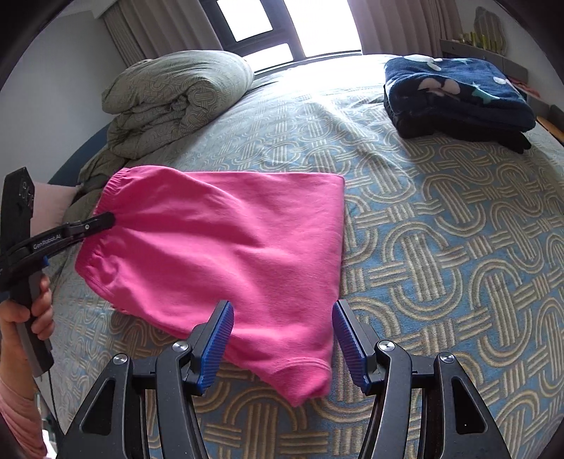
Q1. Need the farther of the point at column 313, row 374 and the rolled grey-green patterned duvet near column 176, row 98 from the camera.
A1. The rolled grey-green patterned duvet near column 176, row 98.

Q2. Need the farther of the bright pink cotton pants near column 225, row 260 and the point at column 119, row 137 from the camera.
A2. The point at column 119, row 137.

Q3. Need the farther of the point at column 168, row 246 and the point at column 153, row 153 from the camera.
A3. The point at column 153, row 153.

Q4. Need the farther of the point at column 157, row 188 and the point at column 259, row 286 from the camera.
A4. The point at column 157, row 188.

